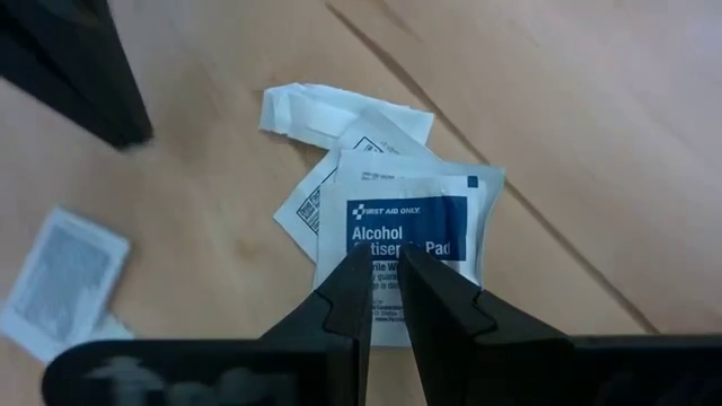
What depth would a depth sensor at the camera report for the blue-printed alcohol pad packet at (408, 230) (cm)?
11 cm
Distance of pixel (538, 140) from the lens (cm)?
11 cm
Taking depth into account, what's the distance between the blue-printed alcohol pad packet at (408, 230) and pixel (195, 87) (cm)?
10 cm
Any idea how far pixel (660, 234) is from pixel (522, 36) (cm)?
7 cm
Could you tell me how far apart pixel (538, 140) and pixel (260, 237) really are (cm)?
9 cm
